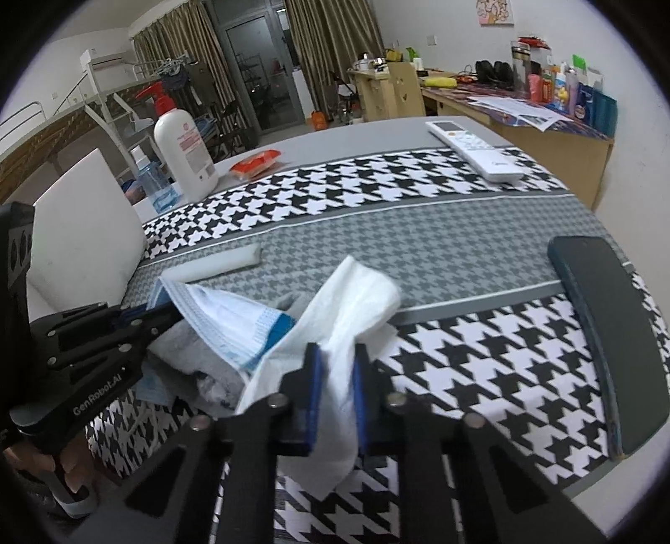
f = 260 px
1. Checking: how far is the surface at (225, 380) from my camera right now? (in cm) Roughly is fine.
12 cm.
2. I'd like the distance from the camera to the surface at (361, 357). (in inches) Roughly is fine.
4 in.
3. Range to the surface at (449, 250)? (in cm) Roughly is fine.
17 cm.
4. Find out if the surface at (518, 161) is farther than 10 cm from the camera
Yes.
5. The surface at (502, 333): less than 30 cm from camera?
Yes.
